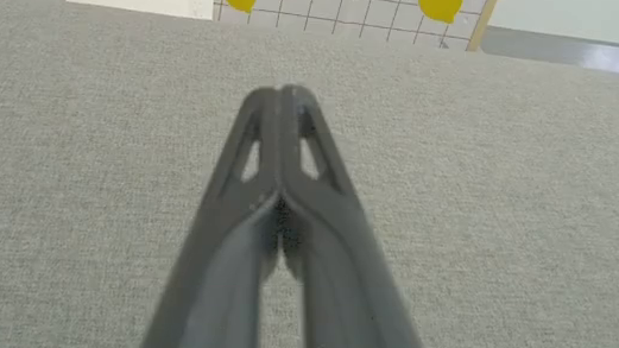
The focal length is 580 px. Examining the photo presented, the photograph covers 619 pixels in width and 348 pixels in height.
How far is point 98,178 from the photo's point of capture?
271 millimetres

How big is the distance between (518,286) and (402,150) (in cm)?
9.4

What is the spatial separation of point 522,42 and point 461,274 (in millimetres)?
1107

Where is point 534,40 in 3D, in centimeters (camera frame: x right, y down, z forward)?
(48.4, -29.0, 126.2)

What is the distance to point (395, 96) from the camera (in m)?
0.383

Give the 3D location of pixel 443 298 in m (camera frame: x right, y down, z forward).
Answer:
(0.056, 0.051, 0.265)

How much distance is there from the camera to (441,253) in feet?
0.930

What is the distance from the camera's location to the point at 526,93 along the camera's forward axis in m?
0.428

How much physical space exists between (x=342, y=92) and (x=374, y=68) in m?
0.054

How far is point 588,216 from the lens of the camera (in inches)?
12.85

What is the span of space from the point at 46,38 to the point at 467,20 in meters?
0.809

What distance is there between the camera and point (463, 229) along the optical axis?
297mm

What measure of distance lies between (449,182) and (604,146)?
0.132 meters

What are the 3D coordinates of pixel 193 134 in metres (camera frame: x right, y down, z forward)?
(-0.063, -0.021, 0.308)

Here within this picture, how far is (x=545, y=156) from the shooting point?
1.188ft

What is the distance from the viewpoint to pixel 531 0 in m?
1.187

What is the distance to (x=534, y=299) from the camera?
0.904 feet
